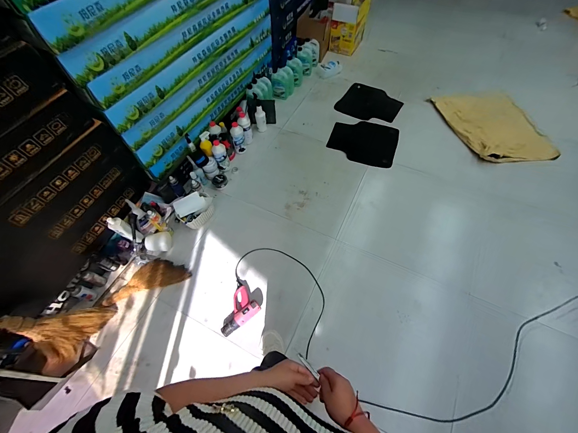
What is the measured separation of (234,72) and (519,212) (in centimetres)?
222.6

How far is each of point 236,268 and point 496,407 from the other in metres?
1.393

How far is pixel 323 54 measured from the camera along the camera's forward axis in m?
2.500

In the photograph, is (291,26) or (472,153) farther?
(291,26)

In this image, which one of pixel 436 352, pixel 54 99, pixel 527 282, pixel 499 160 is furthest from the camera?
pixel 499 160

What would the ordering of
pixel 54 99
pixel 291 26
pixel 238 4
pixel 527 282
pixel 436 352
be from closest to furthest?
pixel 54 99 < pixel 436 352 < pixel 527 282 < pixel 238 4 < pixel 291 26

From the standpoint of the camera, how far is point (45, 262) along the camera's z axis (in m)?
1.219

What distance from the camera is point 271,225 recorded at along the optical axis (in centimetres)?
156.2

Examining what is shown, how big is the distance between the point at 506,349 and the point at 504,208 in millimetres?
967

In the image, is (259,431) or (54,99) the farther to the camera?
(54,99)

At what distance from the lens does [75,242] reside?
1319mm

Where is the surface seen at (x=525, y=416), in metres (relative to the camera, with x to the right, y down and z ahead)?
(1.104, 0.938, 1.171)

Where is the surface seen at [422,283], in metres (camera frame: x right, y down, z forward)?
(0.748, 0.374, 1.399)

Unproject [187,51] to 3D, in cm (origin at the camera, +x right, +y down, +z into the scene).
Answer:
(-59.1, -96.3, 145.6)

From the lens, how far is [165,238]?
152.7cm

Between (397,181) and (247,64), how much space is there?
4.787 ft

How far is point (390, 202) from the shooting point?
1743 mm

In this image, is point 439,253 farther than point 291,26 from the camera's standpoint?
No

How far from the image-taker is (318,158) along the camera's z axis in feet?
6.381

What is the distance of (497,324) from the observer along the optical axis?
124.9 centimetres

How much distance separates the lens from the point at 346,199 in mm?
1738

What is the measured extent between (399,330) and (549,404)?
2.398 ft

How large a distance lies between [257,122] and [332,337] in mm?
1617
